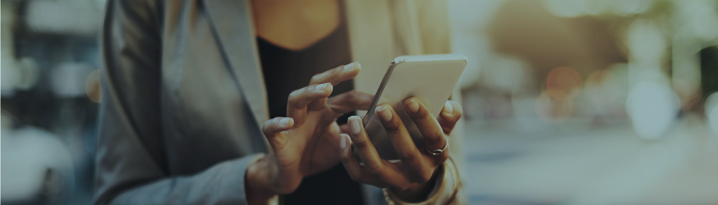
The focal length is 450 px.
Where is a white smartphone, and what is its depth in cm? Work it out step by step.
Pixel: (417, 85)
Edges: (371, 140), (449, 54)
Size in the image = √((449 − 371)² + (140 − 54)²) = 116 px
True size ≈ 12.5 cm
Distance = focal length × true size ÷ size in the image = 450 × 12.5 ÷ 116 = 48.5 cm
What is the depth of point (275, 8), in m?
0.694
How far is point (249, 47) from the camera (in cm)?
70.6
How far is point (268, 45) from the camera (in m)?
0.724
